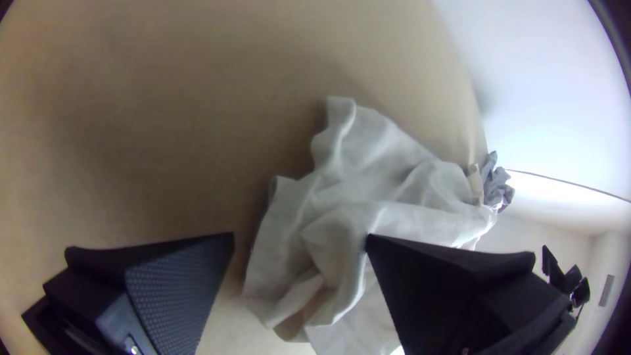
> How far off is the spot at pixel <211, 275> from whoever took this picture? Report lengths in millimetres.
83 millimetres
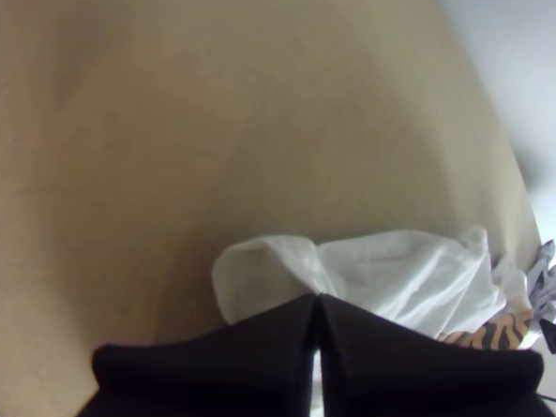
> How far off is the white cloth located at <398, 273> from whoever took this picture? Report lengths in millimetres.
198 millimetres
